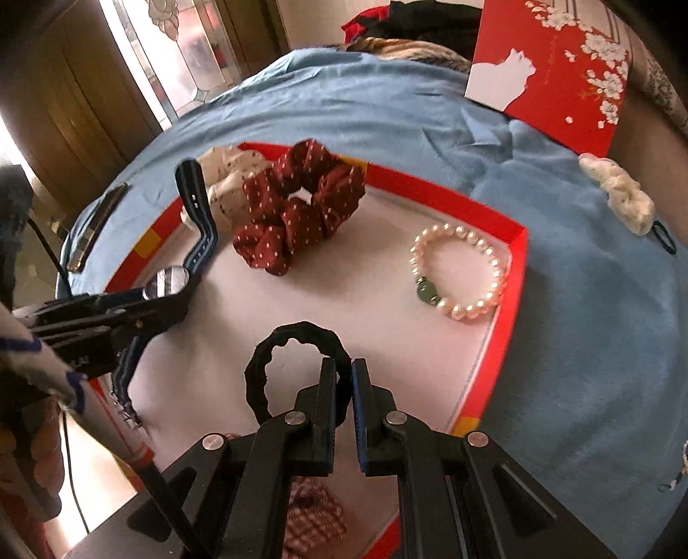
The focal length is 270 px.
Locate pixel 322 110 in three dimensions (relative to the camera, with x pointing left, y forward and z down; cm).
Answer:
(2.4, 28.6, -24.5)

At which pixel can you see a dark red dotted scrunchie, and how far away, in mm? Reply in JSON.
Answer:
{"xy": [301, 207], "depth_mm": 149}

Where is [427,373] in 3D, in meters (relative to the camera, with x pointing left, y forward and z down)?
(-0.046, 0.128, 0.041)

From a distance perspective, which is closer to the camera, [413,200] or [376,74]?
[413,200]

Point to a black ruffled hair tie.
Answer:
(275, 366)

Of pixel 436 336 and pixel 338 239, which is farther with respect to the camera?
pixel 338 239

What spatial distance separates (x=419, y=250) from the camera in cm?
16.0

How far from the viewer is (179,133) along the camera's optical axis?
355 millimetres

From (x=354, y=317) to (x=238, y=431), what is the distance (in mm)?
92

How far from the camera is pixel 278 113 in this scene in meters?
0.300

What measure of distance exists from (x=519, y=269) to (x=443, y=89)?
0.351 meters

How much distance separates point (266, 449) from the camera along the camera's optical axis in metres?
0.061

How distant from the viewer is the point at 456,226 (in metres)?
0.166

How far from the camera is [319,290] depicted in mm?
157

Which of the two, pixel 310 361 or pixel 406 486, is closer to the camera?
pixel 406 486

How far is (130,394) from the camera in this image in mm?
140

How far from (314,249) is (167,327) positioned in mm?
111

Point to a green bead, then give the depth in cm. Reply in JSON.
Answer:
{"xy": [428, 291], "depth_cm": 14.4}

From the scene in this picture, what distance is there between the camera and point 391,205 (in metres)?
0.183

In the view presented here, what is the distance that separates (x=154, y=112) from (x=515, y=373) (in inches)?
40.52
